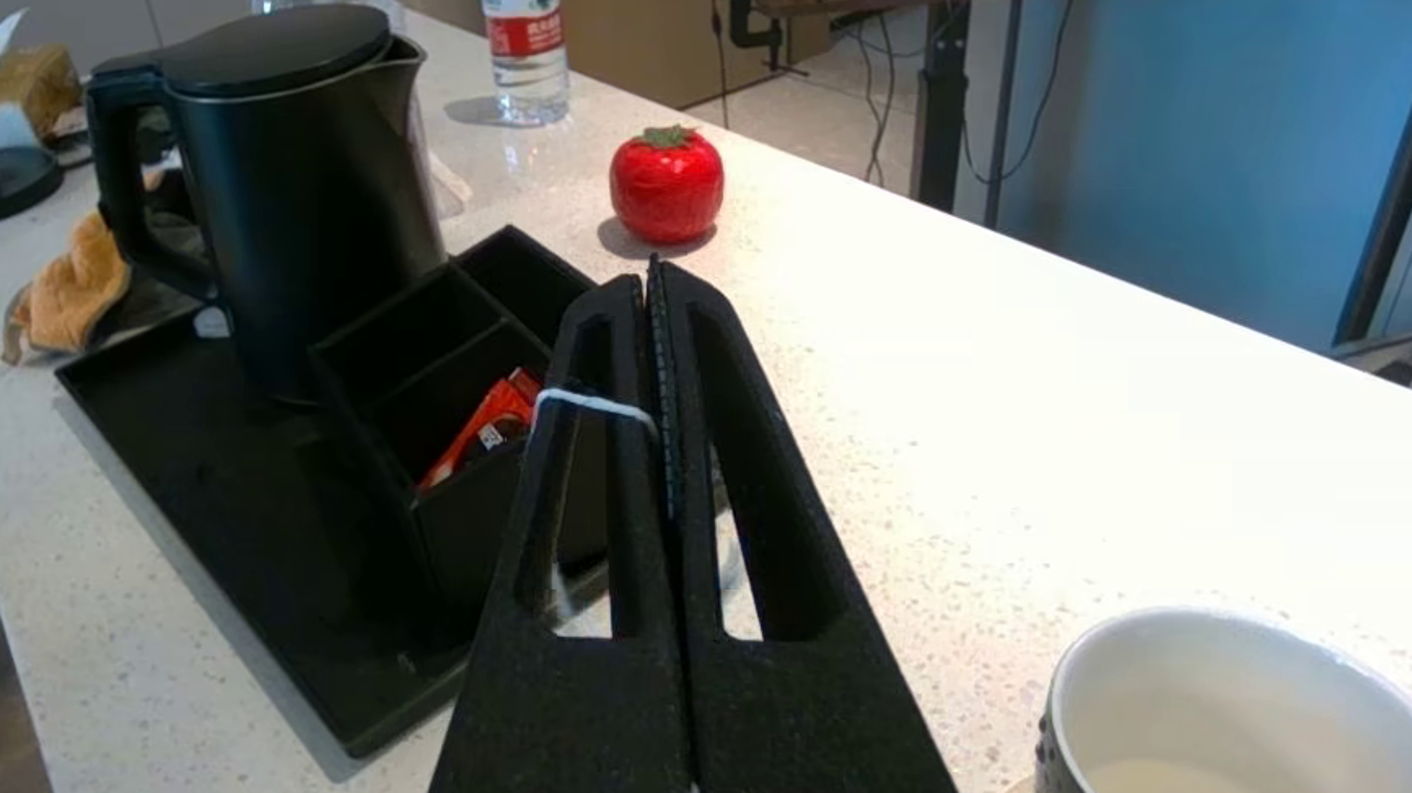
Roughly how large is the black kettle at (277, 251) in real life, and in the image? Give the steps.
Real size ≈ 20.9 cm
Endpoints: (246, 18), (298, 401)
Size in pixels = √((298 − 246)² + (401 − 18)²) = 387 px
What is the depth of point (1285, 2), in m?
1.275
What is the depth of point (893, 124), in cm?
180.1
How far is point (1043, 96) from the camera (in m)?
1.580
